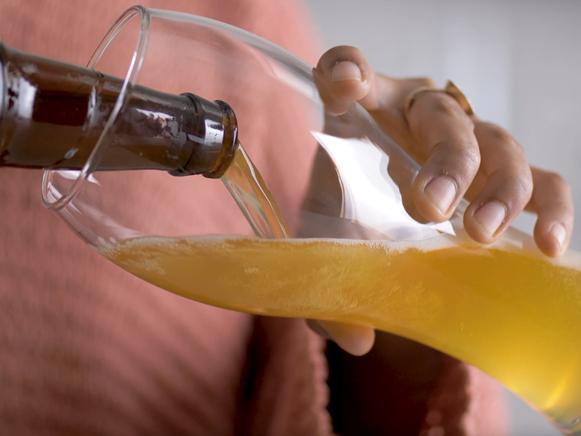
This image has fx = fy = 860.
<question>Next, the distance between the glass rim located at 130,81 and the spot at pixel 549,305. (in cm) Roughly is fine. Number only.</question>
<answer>20</answer>
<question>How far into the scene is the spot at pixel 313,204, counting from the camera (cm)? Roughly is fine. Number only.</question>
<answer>33</answer>
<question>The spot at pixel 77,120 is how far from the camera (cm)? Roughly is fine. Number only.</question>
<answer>27</answer>
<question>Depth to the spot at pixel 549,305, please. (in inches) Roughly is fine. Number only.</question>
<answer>15</answer>
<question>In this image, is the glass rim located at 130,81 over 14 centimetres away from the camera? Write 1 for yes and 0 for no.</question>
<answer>1</answer>
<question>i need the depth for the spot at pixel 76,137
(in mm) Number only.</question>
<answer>266</answer>
